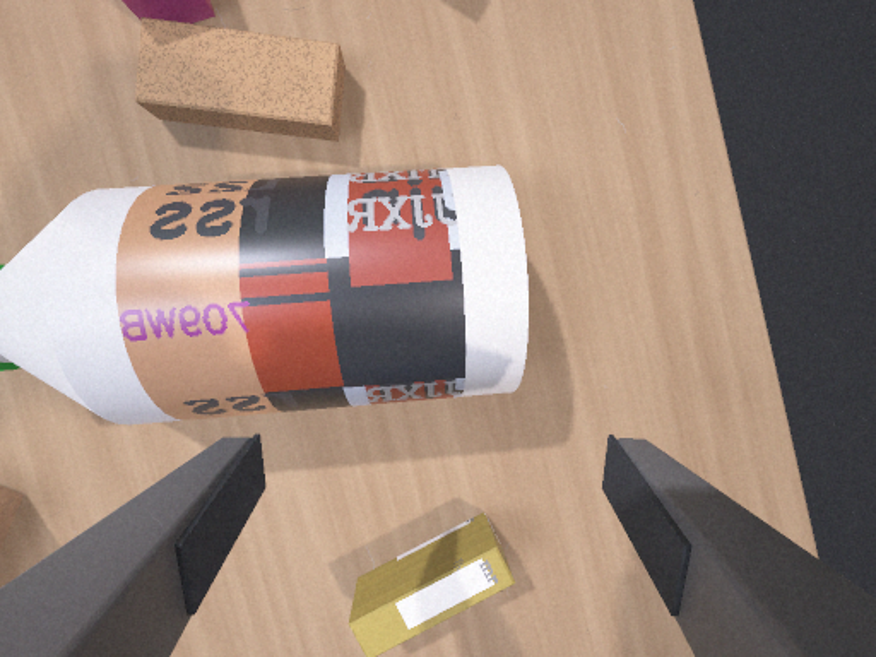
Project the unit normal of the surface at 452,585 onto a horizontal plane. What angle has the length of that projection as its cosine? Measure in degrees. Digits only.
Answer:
89
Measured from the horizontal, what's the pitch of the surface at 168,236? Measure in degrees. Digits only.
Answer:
26
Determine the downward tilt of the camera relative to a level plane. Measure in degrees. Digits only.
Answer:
86
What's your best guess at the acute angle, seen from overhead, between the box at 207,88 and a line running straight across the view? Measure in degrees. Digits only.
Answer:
6
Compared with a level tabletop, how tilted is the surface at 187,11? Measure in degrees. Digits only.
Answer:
90
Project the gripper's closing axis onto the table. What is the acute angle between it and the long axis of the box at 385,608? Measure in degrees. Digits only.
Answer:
27
